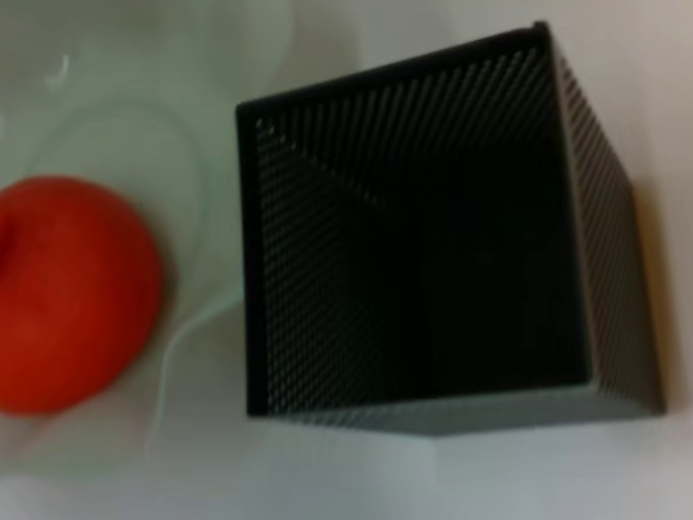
How far does the spot at pixel (x=48, y=505) lie from the point of view of this shot? Use cm. Digits only. 34.2
Any idea how far the holder at pixel (x=423, y=238) is from the spot at pixel (x=278, y=399)? Use cm. Digits only. 10.8
In three-dimensional space, how far apart are the spot at pixel (x=425, y=513) and the spot at pixel (x=48, y=505)? Use cm. Digits only. 14.7
Roughly how far is the spot at pixel (x=266, y=163) from the spot at pixel (x=537, y=194) in the actual scene? Use cm. Digits only. 10.1
What's the distance to the holder at pixel (x=423, y=238) from the camera position? Use cm. Digits only. 29.4
